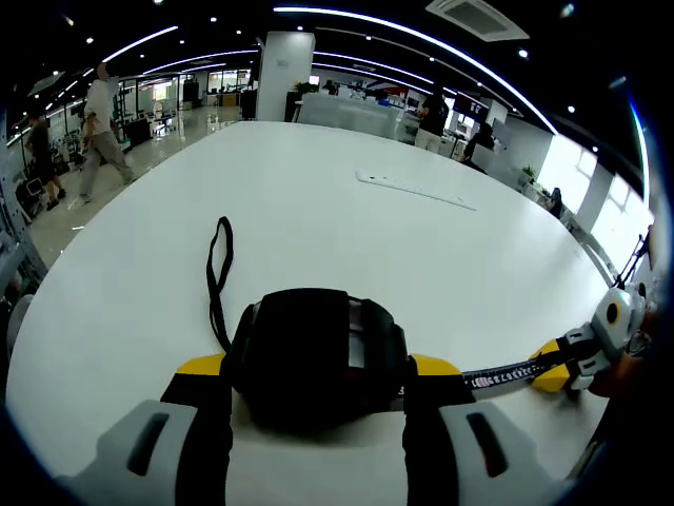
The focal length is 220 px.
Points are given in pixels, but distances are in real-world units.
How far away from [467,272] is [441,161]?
736 millimetres

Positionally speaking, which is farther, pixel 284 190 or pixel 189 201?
pixel 284 190

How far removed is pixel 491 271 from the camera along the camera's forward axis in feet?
0.853

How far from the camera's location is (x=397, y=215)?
0.320 m

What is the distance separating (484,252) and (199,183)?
479 mm

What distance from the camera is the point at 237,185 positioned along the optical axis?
314 mm

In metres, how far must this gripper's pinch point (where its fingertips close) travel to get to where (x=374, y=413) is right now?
0.053

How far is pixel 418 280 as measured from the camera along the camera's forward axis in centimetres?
22.0

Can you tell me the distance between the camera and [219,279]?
6.87 inches

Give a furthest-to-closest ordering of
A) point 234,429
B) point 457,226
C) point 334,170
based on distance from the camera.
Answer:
1. point 334,170
2. point 457,226
3. point 234,429

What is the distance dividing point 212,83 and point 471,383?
6.696 m

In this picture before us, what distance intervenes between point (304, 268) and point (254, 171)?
252 mm

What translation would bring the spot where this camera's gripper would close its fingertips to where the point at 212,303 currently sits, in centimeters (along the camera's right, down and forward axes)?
(-8.9, -2.5, 3.0)

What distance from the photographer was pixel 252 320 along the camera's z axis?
8.8cm

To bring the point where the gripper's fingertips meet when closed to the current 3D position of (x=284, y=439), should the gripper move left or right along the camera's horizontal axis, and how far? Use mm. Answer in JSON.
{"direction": "left", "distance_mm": 30}

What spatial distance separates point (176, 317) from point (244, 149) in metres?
0.452

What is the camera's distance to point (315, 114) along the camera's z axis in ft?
2.836

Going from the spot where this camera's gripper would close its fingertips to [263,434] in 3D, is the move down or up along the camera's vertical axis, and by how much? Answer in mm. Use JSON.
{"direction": "down", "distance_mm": 49}

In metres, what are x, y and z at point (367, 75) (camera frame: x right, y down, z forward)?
(1.090, -5.149, 4.650)

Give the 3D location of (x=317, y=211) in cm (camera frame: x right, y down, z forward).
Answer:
(-1.5, -6.0, 28.8)

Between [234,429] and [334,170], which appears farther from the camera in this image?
[334,170]

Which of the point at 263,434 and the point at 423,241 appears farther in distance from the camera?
the point at 423,241

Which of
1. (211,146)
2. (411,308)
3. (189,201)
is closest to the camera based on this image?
(411,308)

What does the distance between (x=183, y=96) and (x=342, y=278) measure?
6772 millimetres

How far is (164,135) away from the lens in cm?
293.0

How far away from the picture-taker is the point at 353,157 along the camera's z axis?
0.512 m

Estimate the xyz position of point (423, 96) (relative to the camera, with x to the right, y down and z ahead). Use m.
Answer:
(2.707, -4.562, 4.639)
